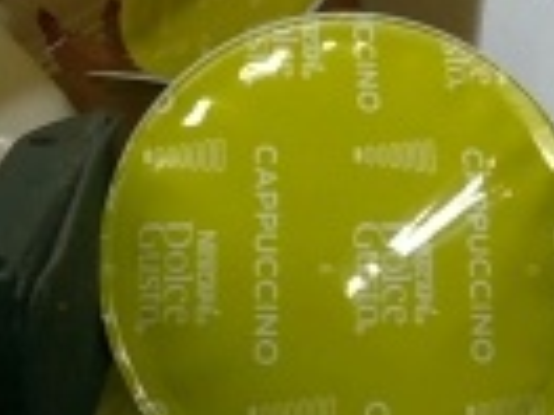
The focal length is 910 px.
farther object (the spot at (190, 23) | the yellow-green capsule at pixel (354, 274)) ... The spot at (190, 23).
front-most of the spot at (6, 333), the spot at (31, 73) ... The spot at (6, 333).
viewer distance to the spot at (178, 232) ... 85mm.
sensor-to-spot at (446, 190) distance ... 83mm.
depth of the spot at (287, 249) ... 83mm.
